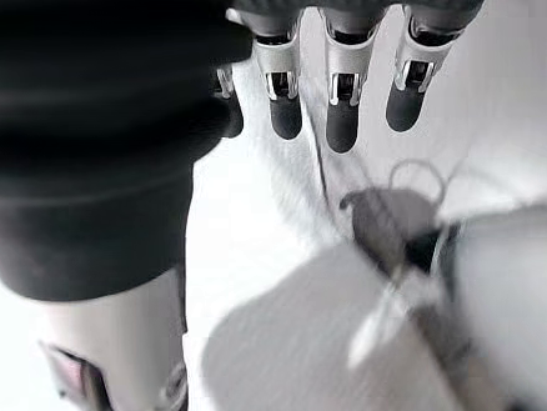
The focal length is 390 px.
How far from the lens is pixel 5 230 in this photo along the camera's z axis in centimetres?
6.4

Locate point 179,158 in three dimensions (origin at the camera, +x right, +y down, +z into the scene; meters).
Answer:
(-0.016, -0.008, 0.069)

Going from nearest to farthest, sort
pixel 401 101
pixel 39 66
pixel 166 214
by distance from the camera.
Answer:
pixel 39 66 < pixel 166 214 < pixel 401 101

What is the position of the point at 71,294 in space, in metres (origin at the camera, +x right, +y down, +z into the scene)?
(-0.036, 0.016, 0.072)

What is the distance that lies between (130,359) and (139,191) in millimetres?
37

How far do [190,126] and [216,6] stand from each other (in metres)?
0.02

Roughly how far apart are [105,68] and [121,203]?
0.02 m

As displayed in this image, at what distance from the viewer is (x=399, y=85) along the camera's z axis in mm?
156

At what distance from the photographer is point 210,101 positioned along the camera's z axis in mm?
73

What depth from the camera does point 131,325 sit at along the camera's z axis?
7.8cm

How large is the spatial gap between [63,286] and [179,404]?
0.04 m

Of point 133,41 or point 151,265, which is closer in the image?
point 133,41

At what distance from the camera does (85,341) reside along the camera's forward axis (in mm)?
76

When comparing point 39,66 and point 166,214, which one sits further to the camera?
point 166,214

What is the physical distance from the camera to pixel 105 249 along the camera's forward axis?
6.9 centimetres

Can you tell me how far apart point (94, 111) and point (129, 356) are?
5.0 cm

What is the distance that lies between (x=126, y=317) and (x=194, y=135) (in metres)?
0.04

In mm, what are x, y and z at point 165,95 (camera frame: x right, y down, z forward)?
(-17, -17, 64)

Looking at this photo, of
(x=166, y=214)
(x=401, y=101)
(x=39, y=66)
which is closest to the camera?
(x=39, y=66)

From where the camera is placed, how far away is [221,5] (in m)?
0.06

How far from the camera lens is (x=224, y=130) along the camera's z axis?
0.08 meters

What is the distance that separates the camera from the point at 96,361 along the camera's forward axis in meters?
0.08

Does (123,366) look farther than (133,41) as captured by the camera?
Yes
